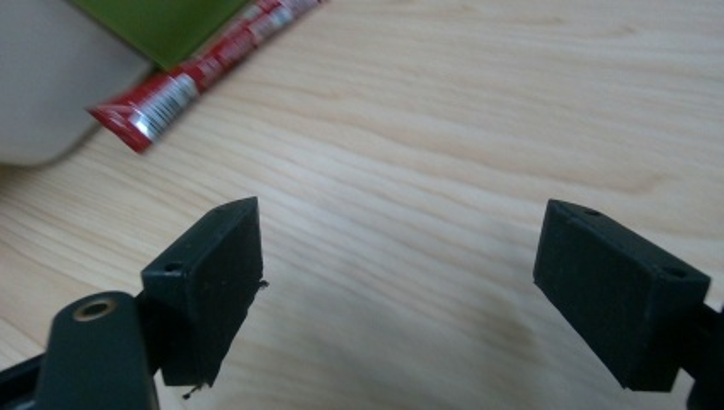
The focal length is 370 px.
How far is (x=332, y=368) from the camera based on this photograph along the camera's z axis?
0.106 metres

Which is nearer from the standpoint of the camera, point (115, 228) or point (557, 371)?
point (557, 371)

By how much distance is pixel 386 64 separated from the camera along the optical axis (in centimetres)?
18.7

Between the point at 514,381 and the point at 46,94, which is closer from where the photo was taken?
the point at 514,381

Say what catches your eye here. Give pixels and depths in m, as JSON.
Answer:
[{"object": "box", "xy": [161, 21], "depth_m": 0.183}, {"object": "lone sachet", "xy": [183, 81], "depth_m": 0.178}, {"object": "pale tray wall", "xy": [43, 77], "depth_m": 0.148}]

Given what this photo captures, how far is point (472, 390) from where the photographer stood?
3.96 inches

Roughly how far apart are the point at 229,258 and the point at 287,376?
0.153 ft

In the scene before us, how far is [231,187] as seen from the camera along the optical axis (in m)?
0.148

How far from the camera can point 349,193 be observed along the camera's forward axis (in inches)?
5.57

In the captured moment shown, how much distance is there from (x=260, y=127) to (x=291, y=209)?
5.0cm

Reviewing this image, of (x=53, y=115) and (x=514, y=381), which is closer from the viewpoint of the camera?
(x=514, y=381)

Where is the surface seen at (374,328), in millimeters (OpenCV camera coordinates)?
(4, 37, 112)

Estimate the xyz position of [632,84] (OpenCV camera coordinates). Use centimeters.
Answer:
(12.0, -5.3, 16.3)

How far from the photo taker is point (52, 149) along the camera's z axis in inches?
6.27

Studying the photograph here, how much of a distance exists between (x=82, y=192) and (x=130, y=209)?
0.027 m

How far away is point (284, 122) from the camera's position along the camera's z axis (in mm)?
168

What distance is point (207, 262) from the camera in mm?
70

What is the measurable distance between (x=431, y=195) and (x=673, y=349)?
84 millimetres
